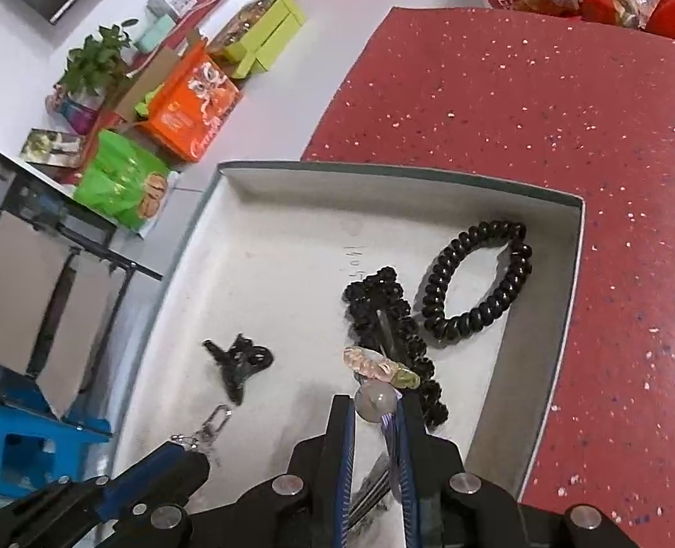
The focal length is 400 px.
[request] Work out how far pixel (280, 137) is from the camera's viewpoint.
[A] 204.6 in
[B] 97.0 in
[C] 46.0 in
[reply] C
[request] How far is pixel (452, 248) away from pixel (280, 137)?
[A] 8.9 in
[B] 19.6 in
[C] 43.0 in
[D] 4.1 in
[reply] C
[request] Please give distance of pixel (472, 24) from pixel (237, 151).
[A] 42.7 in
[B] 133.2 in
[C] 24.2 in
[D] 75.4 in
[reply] A
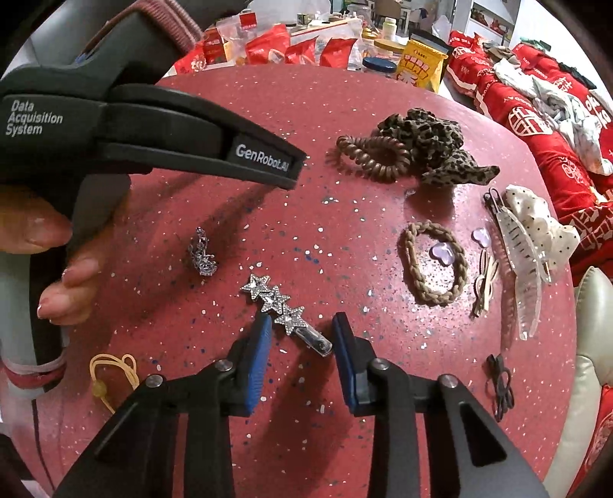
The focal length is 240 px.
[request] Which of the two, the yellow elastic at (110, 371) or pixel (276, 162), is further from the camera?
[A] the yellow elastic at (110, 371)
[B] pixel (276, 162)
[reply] A
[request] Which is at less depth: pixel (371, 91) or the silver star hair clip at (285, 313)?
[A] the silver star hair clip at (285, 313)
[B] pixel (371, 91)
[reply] A
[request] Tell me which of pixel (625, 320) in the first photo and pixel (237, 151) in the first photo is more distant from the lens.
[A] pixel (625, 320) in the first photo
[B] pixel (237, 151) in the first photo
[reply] B
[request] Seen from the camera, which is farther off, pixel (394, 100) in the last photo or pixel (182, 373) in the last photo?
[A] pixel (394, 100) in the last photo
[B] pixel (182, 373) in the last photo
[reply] A
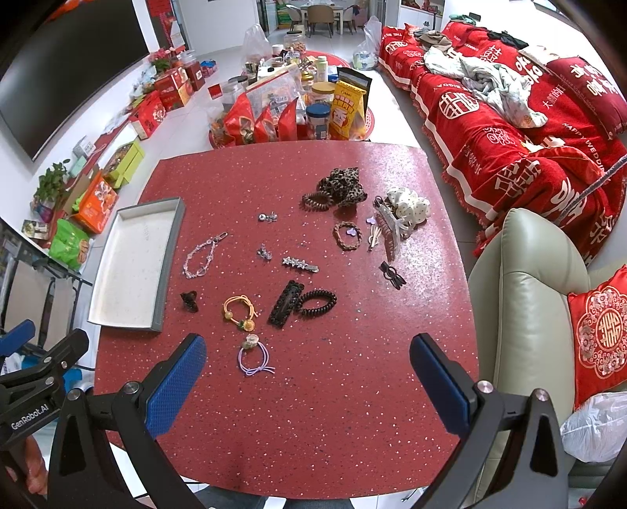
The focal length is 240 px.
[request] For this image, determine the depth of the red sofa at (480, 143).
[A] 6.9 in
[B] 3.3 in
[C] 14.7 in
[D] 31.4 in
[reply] D
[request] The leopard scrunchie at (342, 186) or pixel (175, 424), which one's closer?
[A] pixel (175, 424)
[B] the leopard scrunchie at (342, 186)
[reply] A
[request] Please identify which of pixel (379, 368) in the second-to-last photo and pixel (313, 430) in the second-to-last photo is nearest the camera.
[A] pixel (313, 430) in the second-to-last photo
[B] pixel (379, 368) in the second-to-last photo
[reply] B
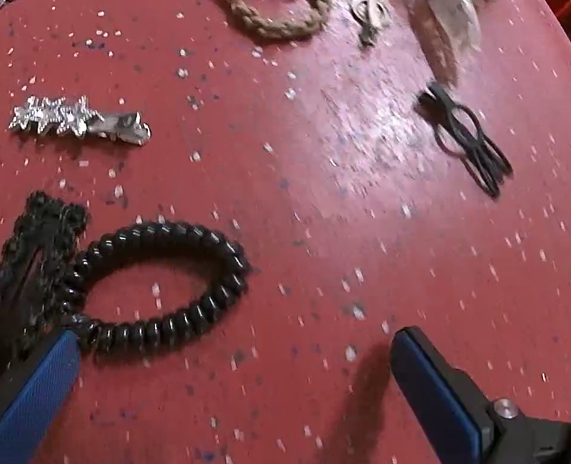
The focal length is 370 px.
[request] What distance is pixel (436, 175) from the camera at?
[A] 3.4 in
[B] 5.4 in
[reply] B
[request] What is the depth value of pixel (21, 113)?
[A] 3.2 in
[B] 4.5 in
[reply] B
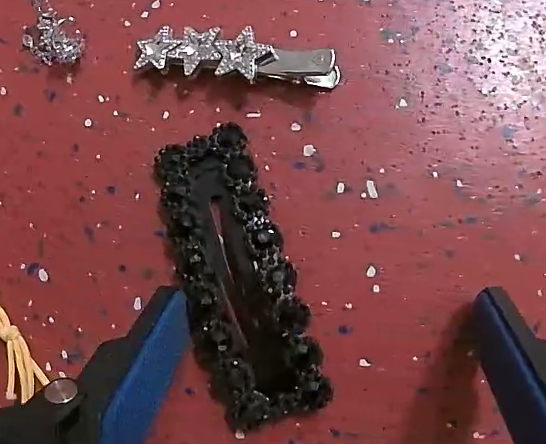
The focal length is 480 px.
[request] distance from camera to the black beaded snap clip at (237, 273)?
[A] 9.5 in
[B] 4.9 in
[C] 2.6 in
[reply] B
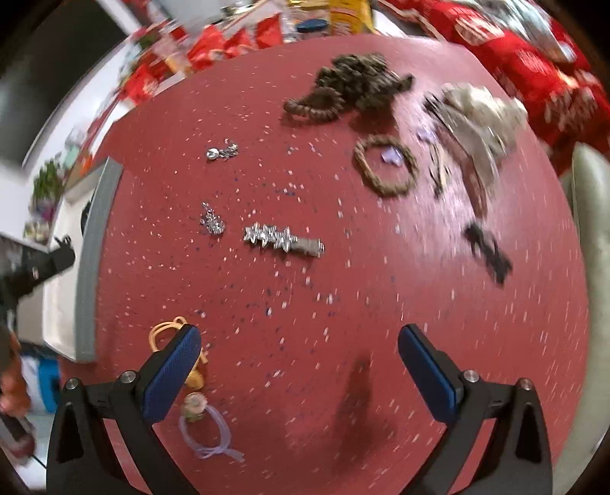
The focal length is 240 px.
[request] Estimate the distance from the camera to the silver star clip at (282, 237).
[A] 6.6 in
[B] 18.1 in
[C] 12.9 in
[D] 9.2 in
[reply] A
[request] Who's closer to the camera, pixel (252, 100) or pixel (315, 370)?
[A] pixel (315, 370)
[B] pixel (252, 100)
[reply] A
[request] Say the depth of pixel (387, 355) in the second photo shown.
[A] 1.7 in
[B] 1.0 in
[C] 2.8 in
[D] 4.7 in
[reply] D
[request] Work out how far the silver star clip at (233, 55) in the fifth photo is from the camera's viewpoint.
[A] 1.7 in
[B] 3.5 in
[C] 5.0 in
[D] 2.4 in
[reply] C
